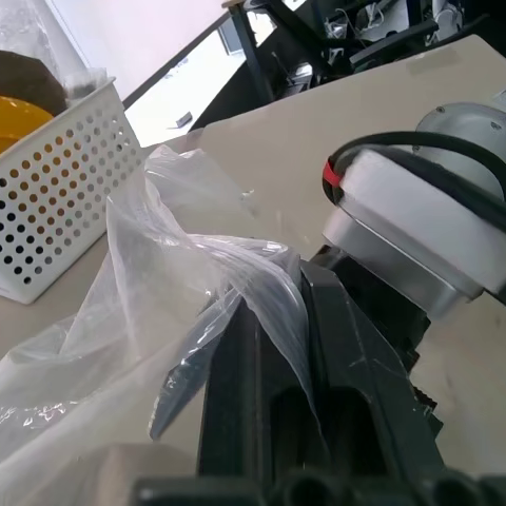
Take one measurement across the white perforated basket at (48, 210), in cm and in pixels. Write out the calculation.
Actual size ≈ 13.5 cm
Opposite edges: (8, 150), (79, 255)
Size in pixels = sqrt((79 - 8)^2 + (255 - 150)^2) = 127 px
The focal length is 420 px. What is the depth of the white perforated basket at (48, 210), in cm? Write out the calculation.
Depth = focal length * actual size / size in pixels = 420 * 13.5 / 127 = 44.6 cm
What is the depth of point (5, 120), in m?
0.469
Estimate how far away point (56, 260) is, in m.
0.472
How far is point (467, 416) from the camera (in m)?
0.204
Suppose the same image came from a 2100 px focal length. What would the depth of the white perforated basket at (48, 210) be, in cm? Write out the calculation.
Depth = focal length * actual size / size in pixels = 2100 * 13.5 / 127 = 223.2 cm
